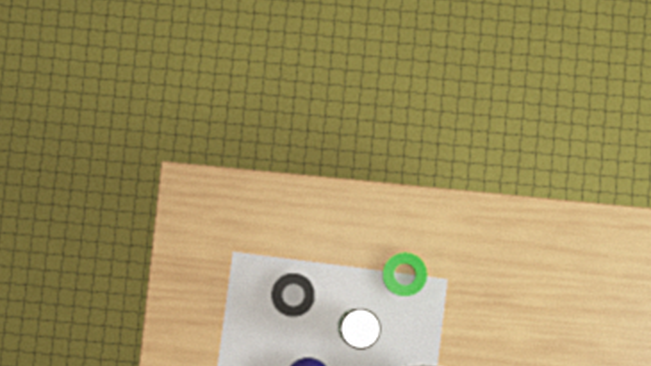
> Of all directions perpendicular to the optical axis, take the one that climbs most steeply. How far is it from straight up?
Around 81 degrees.
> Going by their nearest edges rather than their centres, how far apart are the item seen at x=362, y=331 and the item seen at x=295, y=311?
Around 44 mm.
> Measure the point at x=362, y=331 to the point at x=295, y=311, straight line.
Around 149 mm.
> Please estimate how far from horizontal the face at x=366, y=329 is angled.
Around 1 degree.
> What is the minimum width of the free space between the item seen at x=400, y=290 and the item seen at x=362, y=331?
Around 46 mm.
